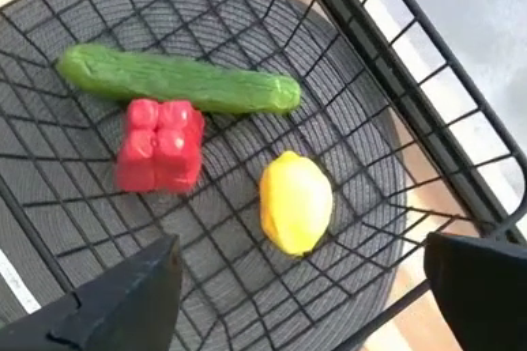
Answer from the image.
Question: Splitting the photo into two halves along a vertical line through the gripper, is the red pepper at (161, 150) missing from the left or right part?
Answer: Right.

Question: Tearing strips off a print of this image starting at its top, which of the cucumber at (121, 75) or the red pepper at (161, 150) is torn away first?
Answer: The cucumber.

Question: Trimming the image from the bottom edge upward, which of the red pepper at (161, 150) or the cucumber at (121, 75) stays visible longer?
Answer: The cucumber.

